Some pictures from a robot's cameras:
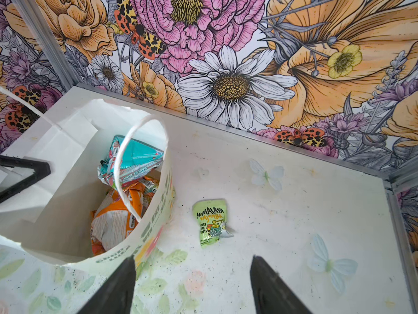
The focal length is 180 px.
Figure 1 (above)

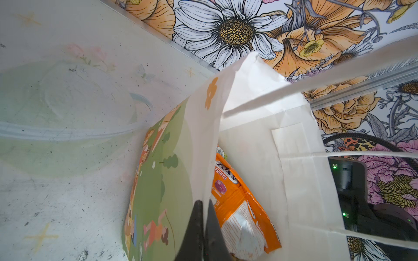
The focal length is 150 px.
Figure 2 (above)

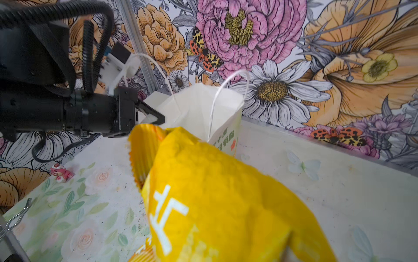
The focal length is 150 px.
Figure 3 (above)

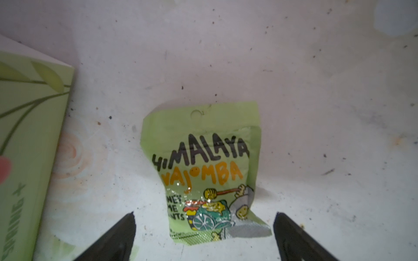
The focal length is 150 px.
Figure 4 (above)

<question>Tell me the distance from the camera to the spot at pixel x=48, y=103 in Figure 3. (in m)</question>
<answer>about 0.173 m</answer>
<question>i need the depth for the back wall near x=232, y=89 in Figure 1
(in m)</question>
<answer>about 0.539 m</answer>
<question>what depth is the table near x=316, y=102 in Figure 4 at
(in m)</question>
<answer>about 0.115 m</answer>
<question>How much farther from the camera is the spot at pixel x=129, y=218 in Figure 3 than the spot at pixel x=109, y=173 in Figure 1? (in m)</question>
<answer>0.128 m</answer>
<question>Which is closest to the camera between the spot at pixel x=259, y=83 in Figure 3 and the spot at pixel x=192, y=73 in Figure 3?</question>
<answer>the spot at pixel x=259, y=83 in Figure 3</answer>
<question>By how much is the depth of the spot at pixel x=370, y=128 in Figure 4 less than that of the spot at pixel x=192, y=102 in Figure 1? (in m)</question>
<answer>0.497 m</answer>
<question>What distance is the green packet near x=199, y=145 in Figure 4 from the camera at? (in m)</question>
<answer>about 0.099 m</answer>
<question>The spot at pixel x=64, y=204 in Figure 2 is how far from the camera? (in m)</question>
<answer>about 0.219 m</answer>
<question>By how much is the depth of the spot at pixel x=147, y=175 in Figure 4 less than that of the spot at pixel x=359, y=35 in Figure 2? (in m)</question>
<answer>0.307 m</answer>
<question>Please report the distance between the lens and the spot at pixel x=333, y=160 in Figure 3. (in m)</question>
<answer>about 0.490 m</answer>
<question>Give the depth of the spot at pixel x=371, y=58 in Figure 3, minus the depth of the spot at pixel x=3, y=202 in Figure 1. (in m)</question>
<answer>0.184 m</answer>
